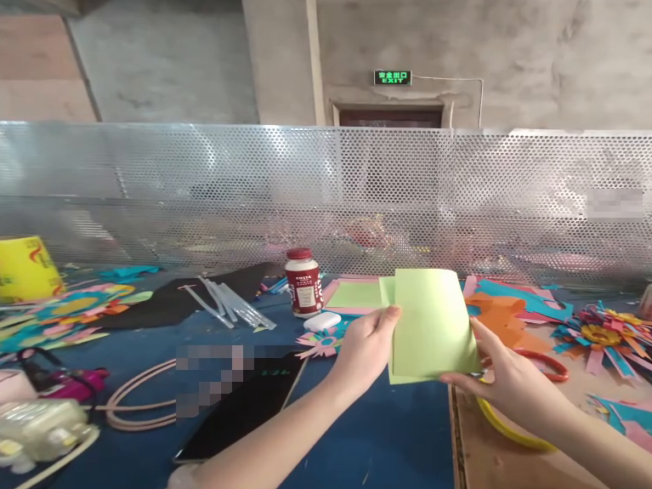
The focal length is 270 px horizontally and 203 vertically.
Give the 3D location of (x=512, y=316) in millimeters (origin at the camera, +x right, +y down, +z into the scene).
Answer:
(344, 183, 426)

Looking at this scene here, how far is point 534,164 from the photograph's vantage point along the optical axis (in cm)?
49.5

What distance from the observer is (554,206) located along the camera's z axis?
1.651ft

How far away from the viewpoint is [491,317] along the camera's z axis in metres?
0.421

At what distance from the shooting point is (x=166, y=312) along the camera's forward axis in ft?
2.166

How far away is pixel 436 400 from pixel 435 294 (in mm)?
169

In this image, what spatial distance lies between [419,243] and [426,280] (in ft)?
1.376

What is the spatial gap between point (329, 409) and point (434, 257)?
1.743ft

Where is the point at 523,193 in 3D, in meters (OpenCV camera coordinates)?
(0.454, -0.162, 0.523)

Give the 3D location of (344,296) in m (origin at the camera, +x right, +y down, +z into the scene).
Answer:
(0.046, 0.159, 0.637)

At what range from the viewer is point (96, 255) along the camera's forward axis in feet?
3.903

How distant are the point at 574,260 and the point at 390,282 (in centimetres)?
61.0

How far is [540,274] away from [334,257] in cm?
59.5

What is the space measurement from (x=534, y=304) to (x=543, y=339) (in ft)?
0.402

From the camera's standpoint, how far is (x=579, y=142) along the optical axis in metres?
0.448

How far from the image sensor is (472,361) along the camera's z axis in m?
0.261

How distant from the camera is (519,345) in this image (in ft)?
1.176

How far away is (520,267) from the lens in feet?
1.975
